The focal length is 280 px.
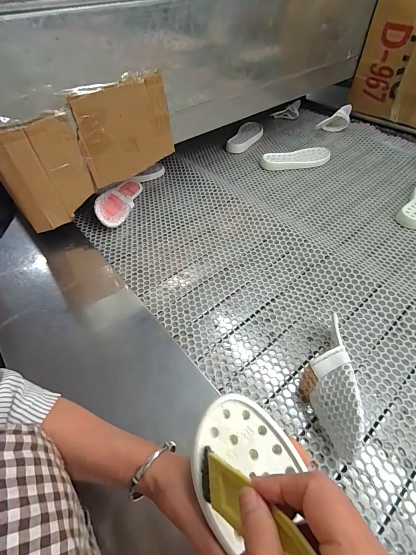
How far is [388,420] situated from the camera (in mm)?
436

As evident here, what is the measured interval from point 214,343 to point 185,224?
14.98 inches

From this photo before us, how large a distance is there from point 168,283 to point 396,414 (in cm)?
47.3

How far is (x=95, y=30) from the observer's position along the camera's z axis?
52.5cm

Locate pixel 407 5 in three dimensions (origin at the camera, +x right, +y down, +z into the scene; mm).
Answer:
(659, -896, 936)

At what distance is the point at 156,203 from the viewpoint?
85.3 centimetres

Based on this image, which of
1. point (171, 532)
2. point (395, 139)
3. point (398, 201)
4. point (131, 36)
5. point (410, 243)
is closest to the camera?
point (171, 532)

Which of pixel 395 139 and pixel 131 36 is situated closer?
pixel 131 36

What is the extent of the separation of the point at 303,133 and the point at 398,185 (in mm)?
460

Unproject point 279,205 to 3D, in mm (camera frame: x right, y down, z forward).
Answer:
(205, -207, 817)

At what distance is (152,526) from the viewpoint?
359mm

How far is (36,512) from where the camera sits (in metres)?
0.20

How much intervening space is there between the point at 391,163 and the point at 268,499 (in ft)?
3.58

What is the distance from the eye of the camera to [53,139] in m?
0.57

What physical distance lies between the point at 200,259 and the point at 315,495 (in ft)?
1.84

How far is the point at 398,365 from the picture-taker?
49.2cm

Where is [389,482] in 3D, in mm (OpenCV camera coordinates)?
(248, 279, 387)

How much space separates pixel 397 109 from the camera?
1.07 meters

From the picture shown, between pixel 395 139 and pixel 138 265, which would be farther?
pixel 395 139

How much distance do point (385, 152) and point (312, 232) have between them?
1.848 feet

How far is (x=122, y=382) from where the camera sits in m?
0.48

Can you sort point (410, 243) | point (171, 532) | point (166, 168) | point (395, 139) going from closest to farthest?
point (171, 532) → point (410, 243) → point (166, 168) → point (395, 139)
